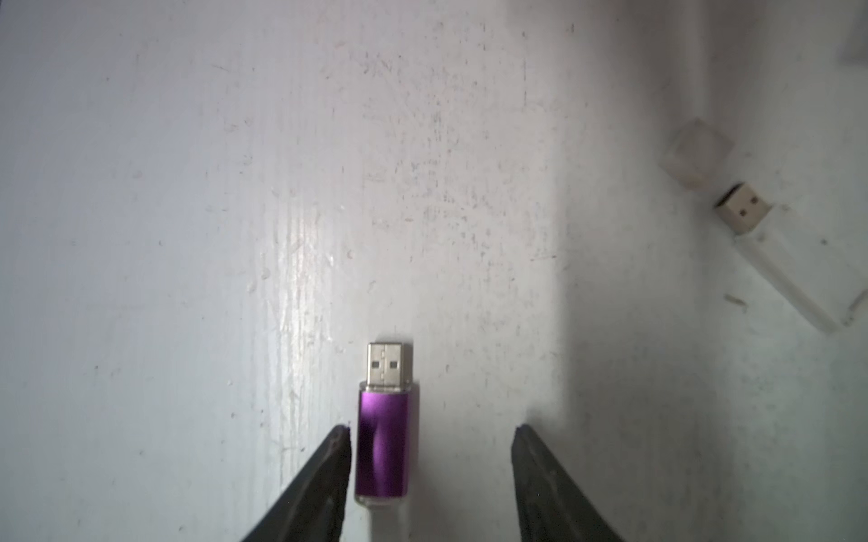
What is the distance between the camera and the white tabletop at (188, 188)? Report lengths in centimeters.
11.4cm
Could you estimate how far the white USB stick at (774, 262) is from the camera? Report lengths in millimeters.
104mm
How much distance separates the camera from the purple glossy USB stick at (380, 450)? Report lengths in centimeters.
9.9cm
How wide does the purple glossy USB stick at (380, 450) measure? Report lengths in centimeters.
1.7cm
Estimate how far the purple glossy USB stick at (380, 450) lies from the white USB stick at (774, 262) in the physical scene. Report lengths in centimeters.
14.6cm
